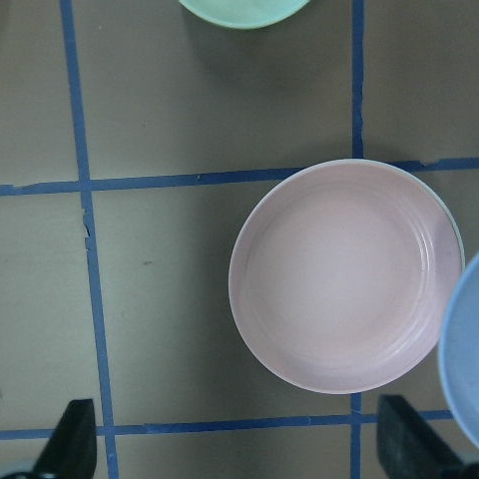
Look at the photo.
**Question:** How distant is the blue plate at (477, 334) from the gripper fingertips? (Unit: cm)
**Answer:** Around 30.5 cm

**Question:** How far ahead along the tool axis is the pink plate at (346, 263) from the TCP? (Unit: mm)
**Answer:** Around 265 mm

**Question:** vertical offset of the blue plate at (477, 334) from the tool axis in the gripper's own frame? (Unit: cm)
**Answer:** Down 4.2 cm

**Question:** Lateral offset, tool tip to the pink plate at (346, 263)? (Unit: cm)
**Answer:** Right 12.4 cm

